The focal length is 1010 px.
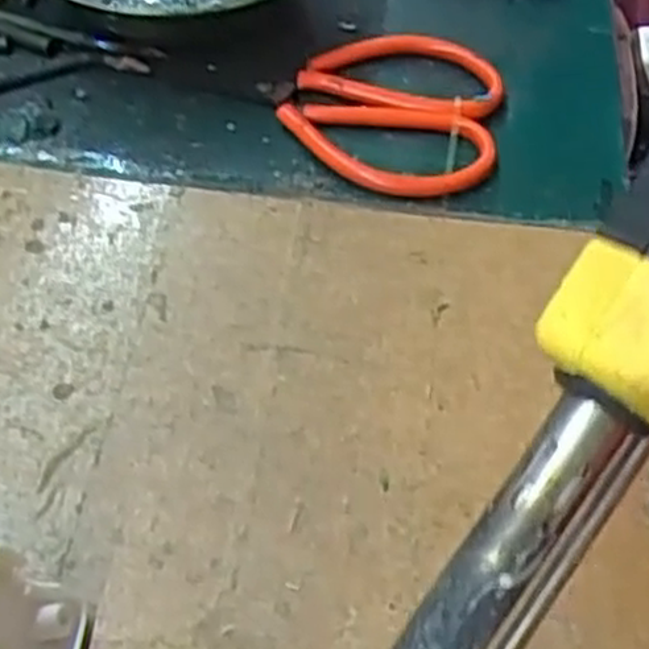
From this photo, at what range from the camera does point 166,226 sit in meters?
0.327

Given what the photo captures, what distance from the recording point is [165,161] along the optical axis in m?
0.348

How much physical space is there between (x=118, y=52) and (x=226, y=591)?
21.0 cm

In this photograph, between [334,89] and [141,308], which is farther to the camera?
[334,89]

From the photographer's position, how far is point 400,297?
1.028 ft

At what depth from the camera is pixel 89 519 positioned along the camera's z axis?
268 millimetres

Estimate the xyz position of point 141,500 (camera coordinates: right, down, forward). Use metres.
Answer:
(-0.048, 0.046, 0.271)

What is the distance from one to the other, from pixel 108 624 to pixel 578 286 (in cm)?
14.8

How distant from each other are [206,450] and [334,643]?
6.2 cm

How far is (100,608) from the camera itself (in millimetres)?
254

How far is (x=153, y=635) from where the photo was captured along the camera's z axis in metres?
0.251

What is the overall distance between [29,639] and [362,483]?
0.090m

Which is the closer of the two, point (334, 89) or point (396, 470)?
point (396, 470)

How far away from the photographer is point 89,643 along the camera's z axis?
9.72 inches

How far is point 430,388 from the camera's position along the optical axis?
29.3cm

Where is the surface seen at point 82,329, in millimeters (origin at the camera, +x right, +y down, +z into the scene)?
(-72, 1, 304)

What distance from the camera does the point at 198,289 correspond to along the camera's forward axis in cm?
31.4

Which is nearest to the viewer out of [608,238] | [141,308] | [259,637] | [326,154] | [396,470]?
[608,238]

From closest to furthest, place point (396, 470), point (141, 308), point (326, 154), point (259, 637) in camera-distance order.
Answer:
point (259, 637)
point (396, 470)
point (141, 308)
point (326, 154)

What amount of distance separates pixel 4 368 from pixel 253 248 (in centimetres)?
8.3

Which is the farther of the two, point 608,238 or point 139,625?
point 139,625

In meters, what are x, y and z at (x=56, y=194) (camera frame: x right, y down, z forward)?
(-0.088, -0.043, 0.334)
